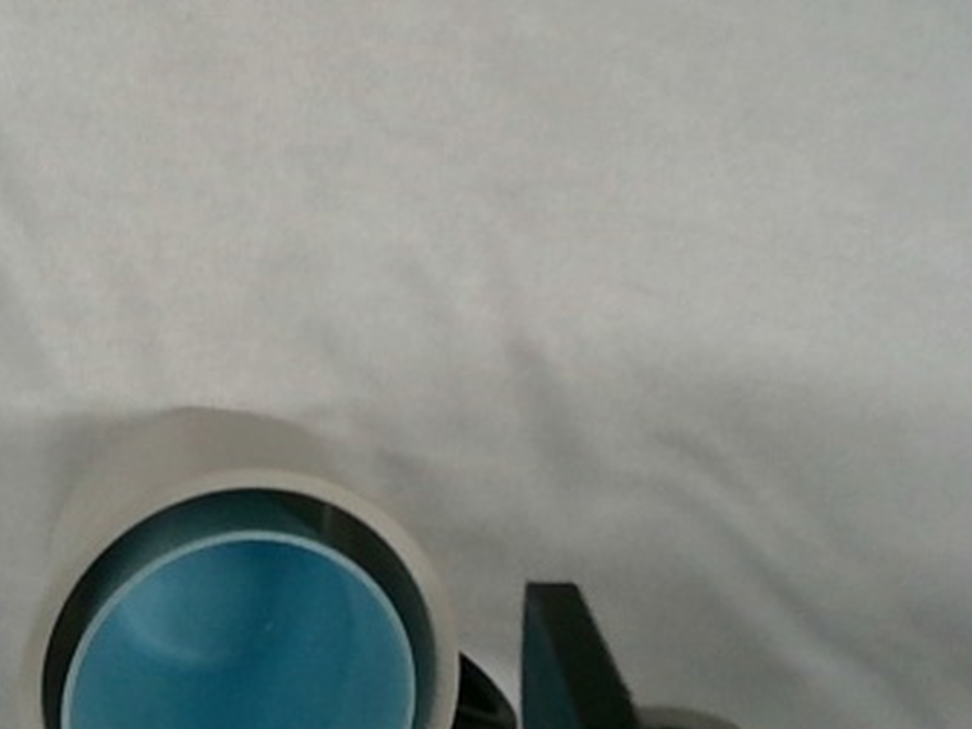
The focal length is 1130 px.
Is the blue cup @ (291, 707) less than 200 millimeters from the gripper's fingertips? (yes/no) yes
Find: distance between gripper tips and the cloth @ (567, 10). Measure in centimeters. 22.8
